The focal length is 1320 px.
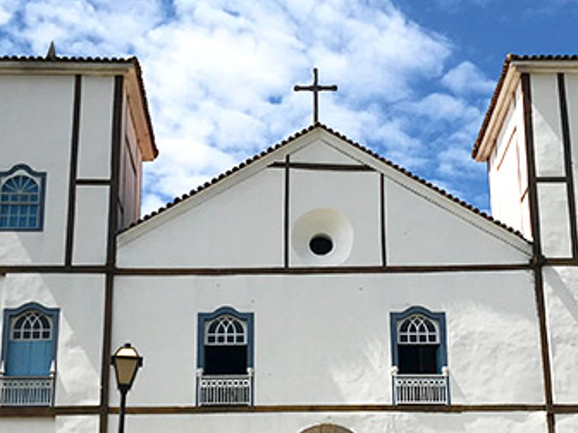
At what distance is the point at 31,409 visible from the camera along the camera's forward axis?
2432 cm

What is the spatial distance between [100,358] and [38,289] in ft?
5.86

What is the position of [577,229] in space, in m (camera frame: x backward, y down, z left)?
(-25.11, 0.25, -5.55)

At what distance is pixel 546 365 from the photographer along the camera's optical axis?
2426cm

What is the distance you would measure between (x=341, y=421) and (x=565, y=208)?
5975 millimetres

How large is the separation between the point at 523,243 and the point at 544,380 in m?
2.73

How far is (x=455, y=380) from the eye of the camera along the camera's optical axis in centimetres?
2436

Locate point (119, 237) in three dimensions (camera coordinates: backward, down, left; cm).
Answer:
(-2545, 40, 318)

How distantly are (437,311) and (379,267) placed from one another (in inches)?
55.5

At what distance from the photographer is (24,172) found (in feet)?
85.0

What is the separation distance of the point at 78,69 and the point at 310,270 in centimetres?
613

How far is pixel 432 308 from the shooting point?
2485 cm

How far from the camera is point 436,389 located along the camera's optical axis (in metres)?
24.3

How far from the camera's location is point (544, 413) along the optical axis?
23984 mm

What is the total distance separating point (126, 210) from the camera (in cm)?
2741

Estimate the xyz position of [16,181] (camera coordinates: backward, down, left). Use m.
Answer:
(-25.91, -0.68, 5.17)

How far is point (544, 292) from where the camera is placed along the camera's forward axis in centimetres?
2472

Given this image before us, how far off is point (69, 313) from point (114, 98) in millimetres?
4453
